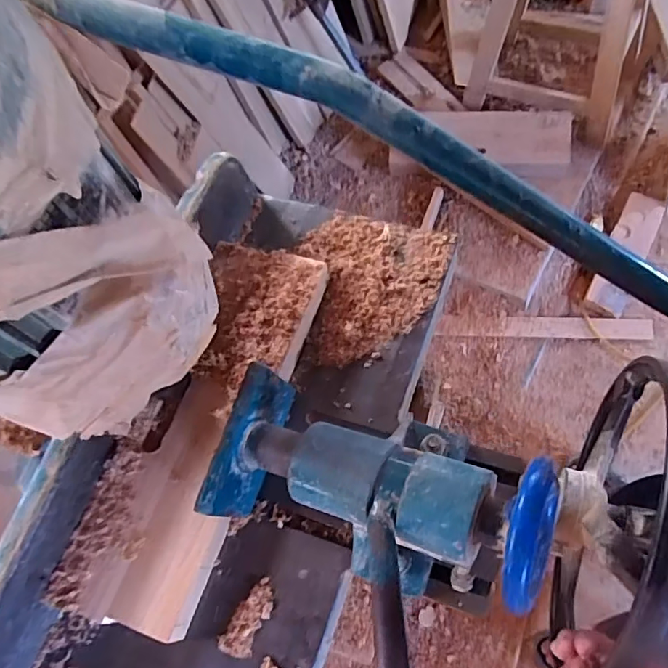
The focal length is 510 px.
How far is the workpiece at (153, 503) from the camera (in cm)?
44.8
